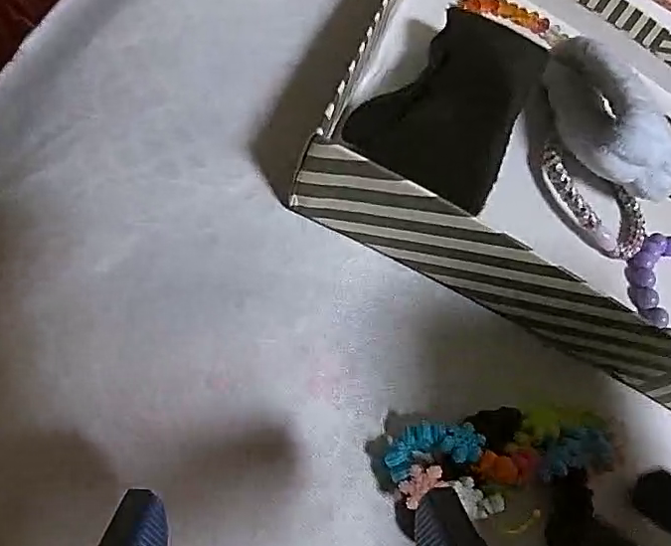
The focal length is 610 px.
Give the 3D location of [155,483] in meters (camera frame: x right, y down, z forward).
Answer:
(-0.047, 0.055, 0.149)

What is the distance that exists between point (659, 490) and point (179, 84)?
0.226m

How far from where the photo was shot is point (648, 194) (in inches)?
9.36

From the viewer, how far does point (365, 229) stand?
0.650 feet

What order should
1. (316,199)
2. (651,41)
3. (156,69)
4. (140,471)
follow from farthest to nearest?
1. (651,41)
2. (156,69)
3. (316,199)
4. (140,471)

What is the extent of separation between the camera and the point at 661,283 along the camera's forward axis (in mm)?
246

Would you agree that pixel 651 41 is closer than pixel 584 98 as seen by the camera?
No

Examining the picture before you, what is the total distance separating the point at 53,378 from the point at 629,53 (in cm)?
35.1

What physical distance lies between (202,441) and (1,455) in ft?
0.184

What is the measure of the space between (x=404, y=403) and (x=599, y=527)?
0.070m

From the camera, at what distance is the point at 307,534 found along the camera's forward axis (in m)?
0.154

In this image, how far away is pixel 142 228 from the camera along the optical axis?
0.605ft

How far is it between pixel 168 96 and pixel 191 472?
13.6cm

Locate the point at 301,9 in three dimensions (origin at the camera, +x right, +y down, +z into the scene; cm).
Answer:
(-1.4, -12.1, 26.2)

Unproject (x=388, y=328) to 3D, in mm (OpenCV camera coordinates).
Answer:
(17, 17, 192)

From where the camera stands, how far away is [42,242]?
0.172 m

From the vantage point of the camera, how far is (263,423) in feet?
0.545

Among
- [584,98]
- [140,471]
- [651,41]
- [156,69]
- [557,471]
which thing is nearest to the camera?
[140,471]

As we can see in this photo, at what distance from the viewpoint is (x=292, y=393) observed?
0.566ft

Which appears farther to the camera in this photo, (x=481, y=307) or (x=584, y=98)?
(x=584, y=98)

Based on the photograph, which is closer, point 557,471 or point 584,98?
point 557,471

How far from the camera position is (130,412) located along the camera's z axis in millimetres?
156

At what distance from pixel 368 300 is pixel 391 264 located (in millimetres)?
17
